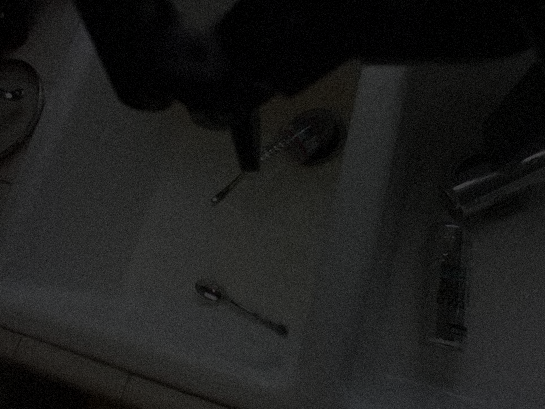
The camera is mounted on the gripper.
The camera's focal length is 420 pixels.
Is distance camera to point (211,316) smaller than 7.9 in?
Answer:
No.
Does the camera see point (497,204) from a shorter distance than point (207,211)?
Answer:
Yes.
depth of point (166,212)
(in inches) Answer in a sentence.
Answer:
I'd say 17.2 in.
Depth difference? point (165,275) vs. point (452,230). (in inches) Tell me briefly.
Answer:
Around 3.9 in, I think.
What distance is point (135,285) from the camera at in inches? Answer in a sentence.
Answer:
That's 16.8 in.
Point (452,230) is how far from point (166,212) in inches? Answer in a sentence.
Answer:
My estimate is 10.9 in.
